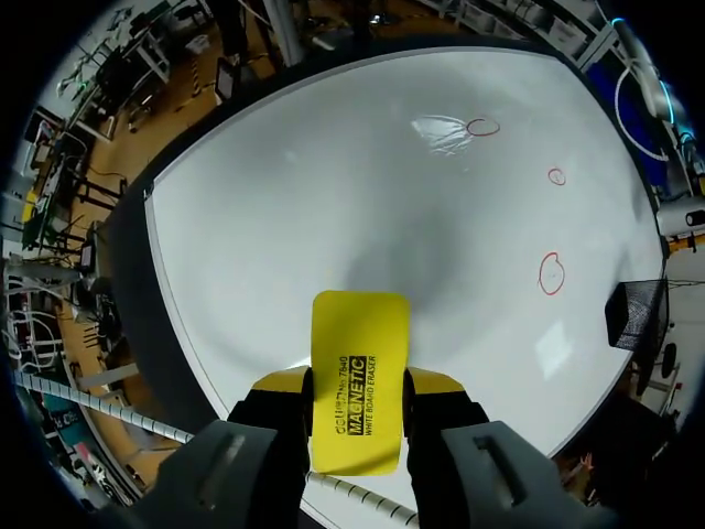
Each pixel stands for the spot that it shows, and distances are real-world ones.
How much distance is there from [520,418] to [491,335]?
0.116 meters

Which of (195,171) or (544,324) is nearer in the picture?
(544,324)

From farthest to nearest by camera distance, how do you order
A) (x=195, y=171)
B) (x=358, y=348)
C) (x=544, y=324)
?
1. (x=195, y=171)
2. (x=544, y=324)
3. (x=358, y=348)

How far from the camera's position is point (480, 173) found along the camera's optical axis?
184mm

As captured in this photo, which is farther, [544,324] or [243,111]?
[243,111]

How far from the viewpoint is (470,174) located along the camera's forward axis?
0.603 ft

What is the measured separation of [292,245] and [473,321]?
0.162 m

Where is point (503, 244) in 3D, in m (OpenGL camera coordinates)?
(0.130, 0.023, -0.178)

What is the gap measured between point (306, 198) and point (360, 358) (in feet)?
0.461

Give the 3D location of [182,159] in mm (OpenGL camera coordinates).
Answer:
(-213, 133, -197)

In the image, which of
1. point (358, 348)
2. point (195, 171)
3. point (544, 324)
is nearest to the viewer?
point (358, 348)

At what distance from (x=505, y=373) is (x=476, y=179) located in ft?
0.599

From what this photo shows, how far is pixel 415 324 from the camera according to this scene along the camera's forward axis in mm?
176

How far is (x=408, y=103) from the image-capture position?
0.629 feet

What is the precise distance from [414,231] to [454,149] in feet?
0.315

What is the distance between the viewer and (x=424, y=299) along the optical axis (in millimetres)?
177

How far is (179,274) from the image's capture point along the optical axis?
0.185 meters

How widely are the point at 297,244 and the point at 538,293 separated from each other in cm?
22.6

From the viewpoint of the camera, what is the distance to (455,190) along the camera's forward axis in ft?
0.601

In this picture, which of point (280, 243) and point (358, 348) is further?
point (280, 243)

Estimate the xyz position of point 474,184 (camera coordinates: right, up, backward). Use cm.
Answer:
(10.6, 7.8, -18.3)

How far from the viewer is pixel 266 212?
0.186 m

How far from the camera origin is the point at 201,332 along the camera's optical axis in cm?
18.0
